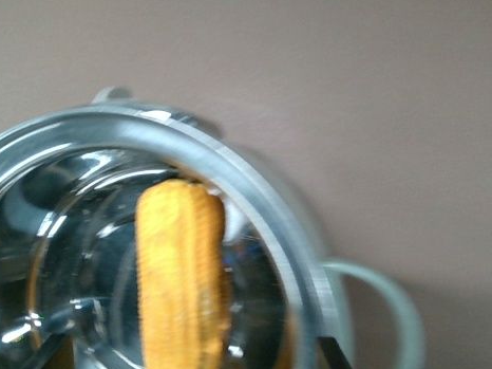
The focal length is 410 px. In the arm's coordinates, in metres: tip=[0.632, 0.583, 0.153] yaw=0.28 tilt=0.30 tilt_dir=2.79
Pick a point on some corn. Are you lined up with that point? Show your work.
Corn: at (185, 288)
Going straight down, the gripper lands at: (221, 321)
Error right in the image ≈ -0.016 m
Error up in the image ≈ 0.017 m
Image right, in the arm's axes = (cos(yaw), sin(yaw)) = (cos(0.28), sin(0.28)) = (0.961, 0.276)
Image up, in the arm's axes = (-sin(yaw), cos(yaw)) = (-0.276, 0.961)
Move = error right × image right + error up × image up = -0.016 × (0.961, 0.276) + 0.017 × (-0.276, 0.961) = (-0.020, 0.012) m
New position = tip + move = (0.632, 0.583) + (-0.020, 0.012) = (0.612, 0.595) m
Distance to move = √((-0.020)² + 0.012²) = 0.023 m
Lined up (within 0.02 m)? 0.023 ≥ 0.02, so no
